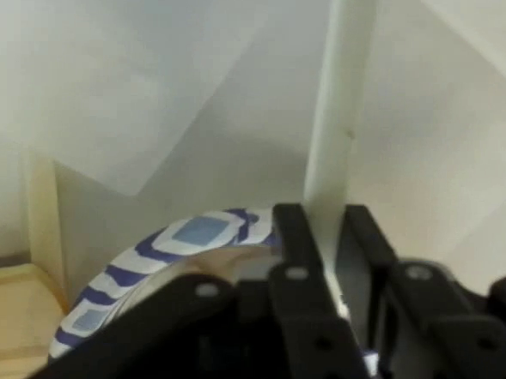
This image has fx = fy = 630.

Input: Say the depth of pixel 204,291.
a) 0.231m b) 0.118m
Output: b
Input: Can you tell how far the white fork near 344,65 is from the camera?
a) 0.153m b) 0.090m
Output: a
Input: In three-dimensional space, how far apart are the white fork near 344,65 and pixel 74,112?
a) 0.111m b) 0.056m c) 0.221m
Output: a
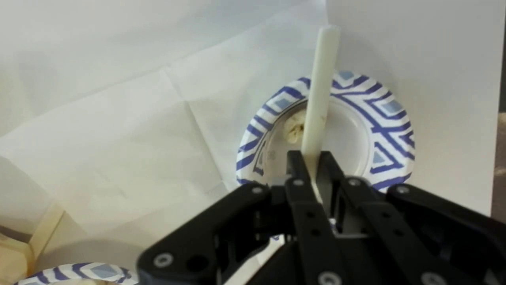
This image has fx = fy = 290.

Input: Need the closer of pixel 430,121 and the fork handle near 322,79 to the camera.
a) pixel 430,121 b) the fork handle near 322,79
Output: b
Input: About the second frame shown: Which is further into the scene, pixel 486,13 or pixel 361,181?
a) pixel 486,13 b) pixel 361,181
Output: a
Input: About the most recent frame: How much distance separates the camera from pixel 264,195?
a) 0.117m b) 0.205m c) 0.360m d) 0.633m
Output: a
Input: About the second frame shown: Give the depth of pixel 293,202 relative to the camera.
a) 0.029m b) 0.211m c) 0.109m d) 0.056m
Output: c
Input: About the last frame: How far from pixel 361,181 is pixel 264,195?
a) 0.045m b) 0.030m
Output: a
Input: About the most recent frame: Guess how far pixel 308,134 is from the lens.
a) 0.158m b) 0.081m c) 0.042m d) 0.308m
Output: a
